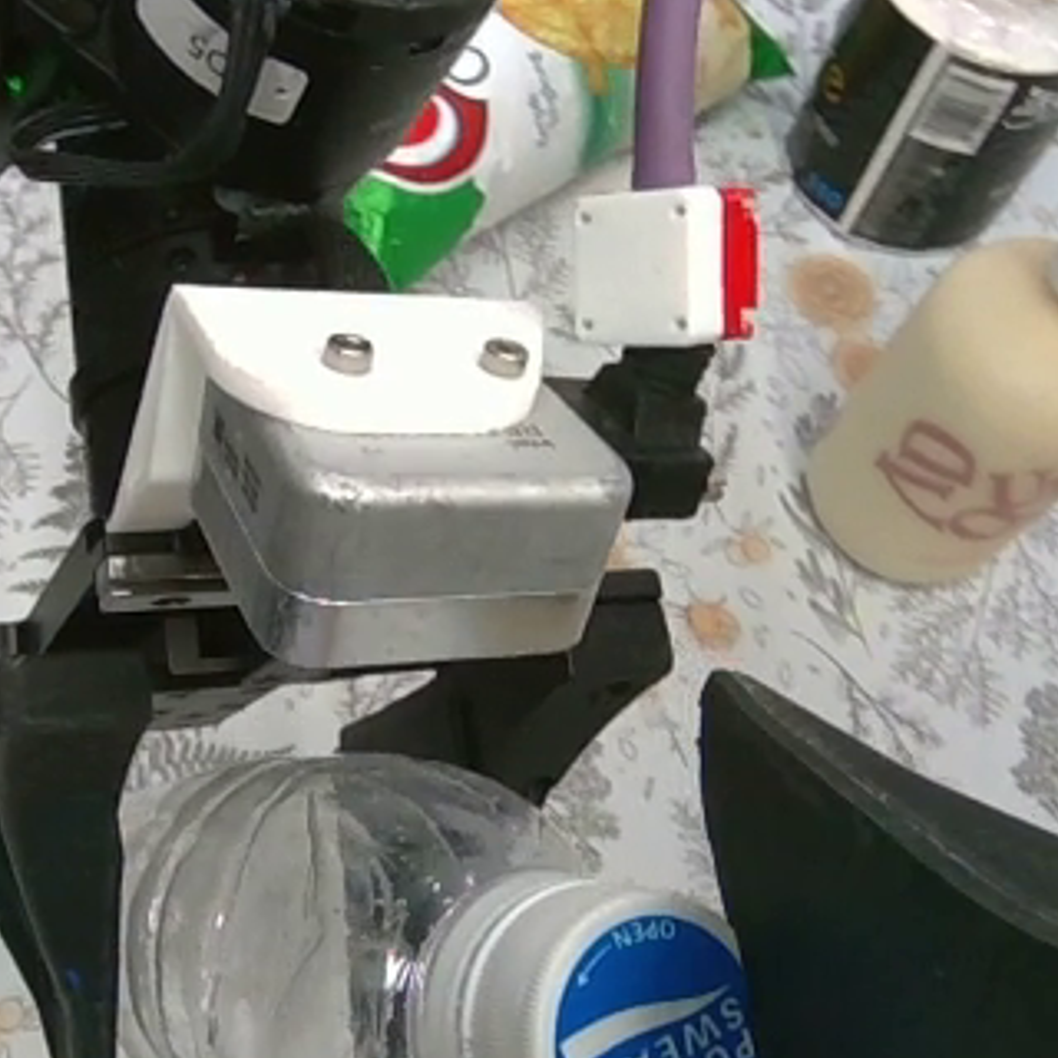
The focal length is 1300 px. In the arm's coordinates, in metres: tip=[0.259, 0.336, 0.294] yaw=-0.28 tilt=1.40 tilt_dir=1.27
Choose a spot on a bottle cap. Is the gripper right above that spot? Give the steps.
Bottle cap: pixel (583, 1013)
Spot straight below the gripper: (333, 707)
Gap right in the picture ≈ 0.023 m
Gap up in the picture ≈ -0.035 m
Picture right, in the arm's axes = (cos(yaw), sin(yaw)) = (cos(-0.28), sin(-0.28)) = (0.961, -0.276)
Picture up, in the arm's axes = (-sin(yaw), cos(yaw)) = (0.276, 0.961)
Move = gap right · picture right + gap up · picture up = 0.023 · (0.961, -0.276) + (-0.035) · (0.276, 0.961) = (0.012, -0.040) m
Goal = tip + move = (0.259, 0.336) + (0.012, -0.040) = (0.271, 0.296) m
Distance to move = √(0.012² + (-0.040)²) = 0.042 m
Lined up (within 0.02 m)? 0.042 ≥ 0.02, so no
